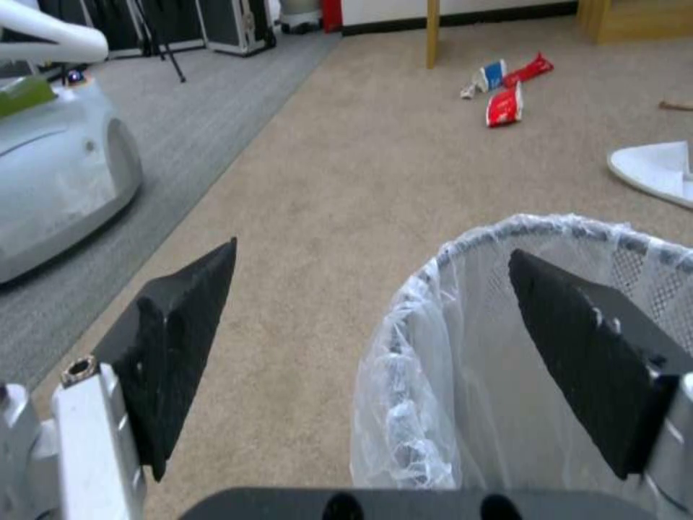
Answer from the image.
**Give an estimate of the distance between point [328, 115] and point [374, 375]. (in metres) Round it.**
1.2 metres

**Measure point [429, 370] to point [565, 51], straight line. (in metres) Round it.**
1.6 metres

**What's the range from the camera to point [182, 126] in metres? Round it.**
1.4 metres

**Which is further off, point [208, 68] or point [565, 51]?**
Point [208, 68]

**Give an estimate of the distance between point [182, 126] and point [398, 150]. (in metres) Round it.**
0.9 metres

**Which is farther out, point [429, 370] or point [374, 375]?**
Point [429, 370]

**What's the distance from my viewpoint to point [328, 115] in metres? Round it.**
1.3 metres

